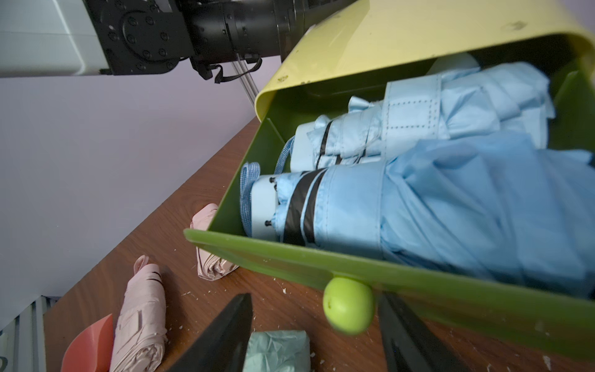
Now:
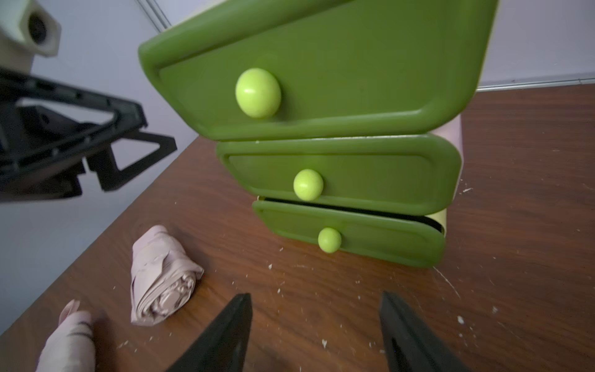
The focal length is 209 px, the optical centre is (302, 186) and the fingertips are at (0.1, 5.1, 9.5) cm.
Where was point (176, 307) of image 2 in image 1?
[230, 270]
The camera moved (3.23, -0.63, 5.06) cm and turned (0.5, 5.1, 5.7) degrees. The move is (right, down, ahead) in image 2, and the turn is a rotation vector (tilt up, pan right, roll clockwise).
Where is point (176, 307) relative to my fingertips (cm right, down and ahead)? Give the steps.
Same point in image 1: (230, 270)
Lens distortion: small
Corrected for the turn = (230, 270) rotated by (-0.5, -5.1, -5.7) degrees = (217, 283)
Disparity in x = 217 - 176 = 41 px
Pixels from centre = 217 - 302 = -85 px
Depth = (focal length * move right - pixels from centre * move ahead) / disparity = (209 * 3.23 - (-85) * 5.06) / 41 = (675.07 - (-430.1)) / 41 = 1105.17 / 41 = 27.0 cm
Right of the camera ~ -16.5 cm
Down from the camera ~ 14.7 cm
From the fingertips = (right, down, depth) - fingertips = (-16.5, 14.7, 27.0) - (0.1, 5.1, 9.5) = (-16.6, 9.6, 17.5) cm
Between the fingers? no
